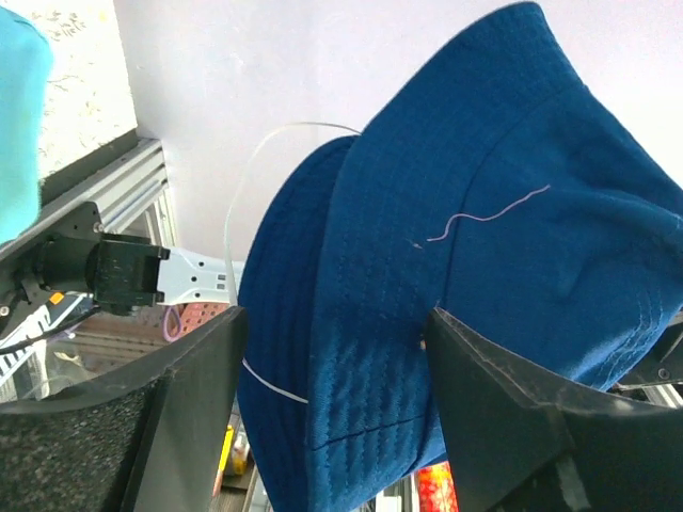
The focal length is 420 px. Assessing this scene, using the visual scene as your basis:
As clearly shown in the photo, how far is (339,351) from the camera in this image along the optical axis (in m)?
0.13

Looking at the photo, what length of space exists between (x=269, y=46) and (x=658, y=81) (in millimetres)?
573

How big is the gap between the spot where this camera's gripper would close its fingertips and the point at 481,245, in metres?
0.06

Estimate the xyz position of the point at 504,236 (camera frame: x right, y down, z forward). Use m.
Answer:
(0.064, -0.010, 0.166)

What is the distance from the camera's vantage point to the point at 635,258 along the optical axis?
17.5 centimetres

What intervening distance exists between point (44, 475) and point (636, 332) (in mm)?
193

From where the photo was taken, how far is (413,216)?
0.15 m

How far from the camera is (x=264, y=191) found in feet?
2.52

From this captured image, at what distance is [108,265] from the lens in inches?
17.35

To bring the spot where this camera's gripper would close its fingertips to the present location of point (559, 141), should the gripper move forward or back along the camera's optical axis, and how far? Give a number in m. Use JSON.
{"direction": "forward", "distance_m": 0.034}

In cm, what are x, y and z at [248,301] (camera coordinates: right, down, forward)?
(-3.5, 1.4, 15.0)

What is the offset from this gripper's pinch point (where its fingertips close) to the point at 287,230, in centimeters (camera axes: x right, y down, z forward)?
(-1.7, -3.0, 0.3)

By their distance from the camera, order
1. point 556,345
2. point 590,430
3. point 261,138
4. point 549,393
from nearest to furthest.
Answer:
1. point 590,430
2. point 549,393
3. point 556,345
4. point 261,138

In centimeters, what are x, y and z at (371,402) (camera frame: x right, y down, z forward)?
(0.9, 4.7, 13.7)

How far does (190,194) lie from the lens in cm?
78.0

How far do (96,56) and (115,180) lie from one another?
0.17 meters

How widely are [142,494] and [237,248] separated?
2.594ft

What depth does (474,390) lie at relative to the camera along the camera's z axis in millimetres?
93

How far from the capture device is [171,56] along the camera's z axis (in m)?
0.64

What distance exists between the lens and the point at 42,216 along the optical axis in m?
0.47

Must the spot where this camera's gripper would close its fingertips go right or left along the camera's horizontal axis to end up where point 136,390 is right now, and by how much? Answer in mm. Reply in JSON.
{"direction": "left", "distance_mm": 34}

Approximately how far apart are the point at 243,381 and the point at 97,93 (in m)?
0.56

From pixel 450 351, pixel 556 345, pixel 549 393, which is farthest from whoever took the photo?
pixel 556 345

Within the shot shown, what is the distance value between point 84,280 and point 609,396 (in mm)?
508

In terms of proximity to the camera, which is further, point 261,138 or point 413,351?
point 261,138

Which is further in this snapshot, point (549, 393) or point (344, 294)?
point (344, 294)

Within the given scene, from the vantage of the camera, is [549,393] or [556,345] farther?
[556,345]
